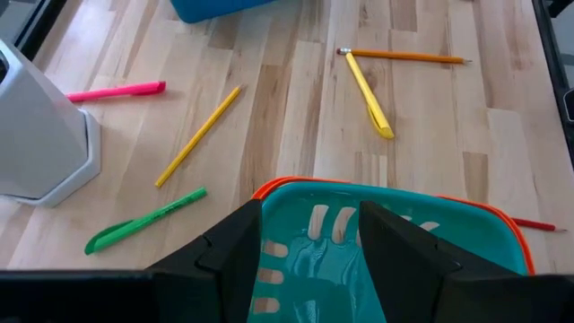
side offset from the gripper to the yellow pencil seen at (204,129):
Left 12 centimetres
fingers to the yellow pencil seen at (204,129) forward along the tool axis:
26 centimetres
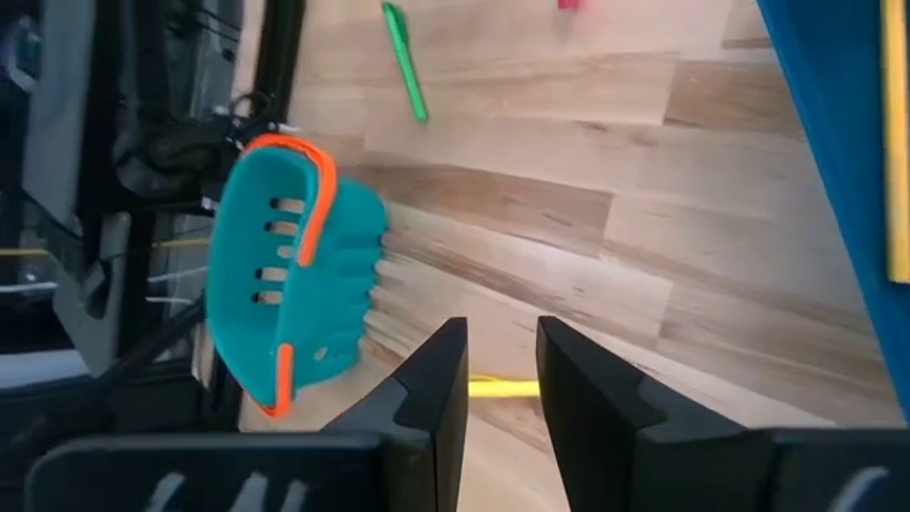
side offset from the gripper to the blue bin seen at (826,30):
Right 17 centimetres
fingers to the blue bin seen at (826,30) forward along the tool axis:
15 centimetres
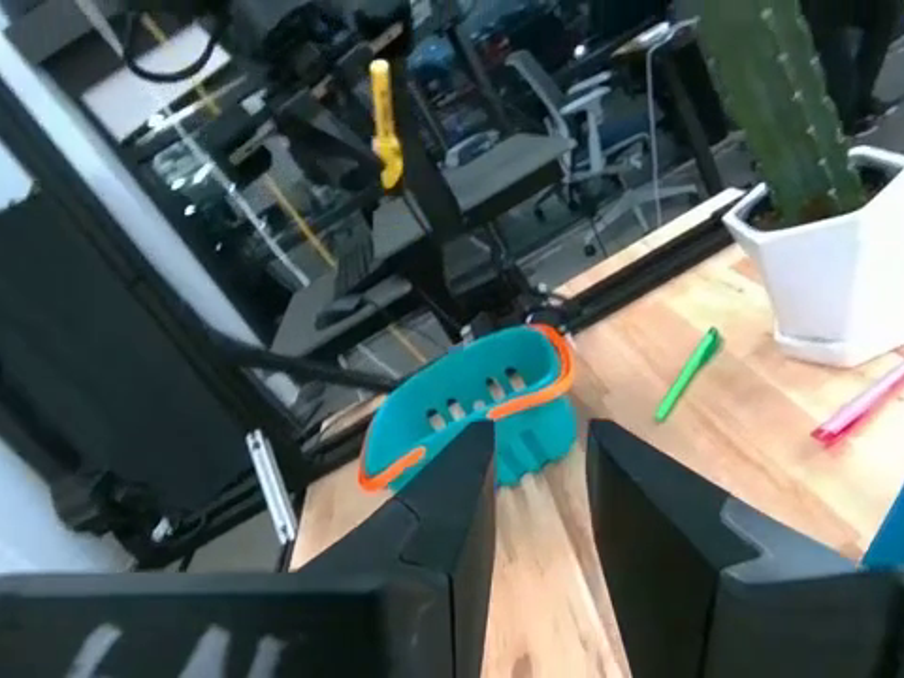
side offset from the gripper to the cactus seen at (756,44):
Right 18 centimetres
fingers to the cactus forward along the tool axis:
38 centimetres
